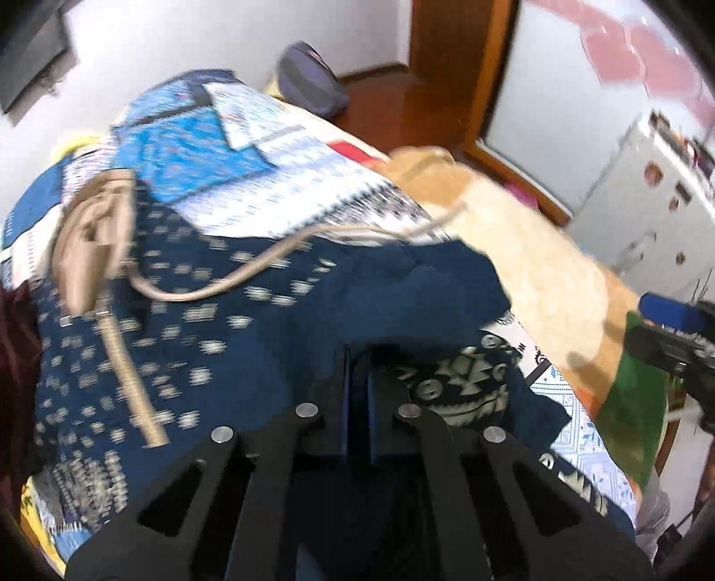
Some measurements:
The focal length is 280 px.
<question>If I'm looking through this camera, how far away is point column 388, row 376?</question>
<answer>9.7 centimetres.</answer>
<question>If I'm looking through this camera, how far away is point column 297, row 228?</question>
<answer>23.0 centimetres.</answer>
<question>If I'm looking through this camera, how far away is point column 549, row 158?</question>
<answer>74.9 centimetres.</answer>
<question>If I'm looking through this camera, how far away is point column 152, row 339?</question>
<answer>15.3 centimetres.</answer>
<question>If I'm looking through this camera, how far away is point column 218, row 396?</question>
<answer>14.9 centimetres.</answer>
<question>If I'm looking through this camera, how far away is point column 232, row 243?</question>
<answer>19.1 centimetres.</answer>
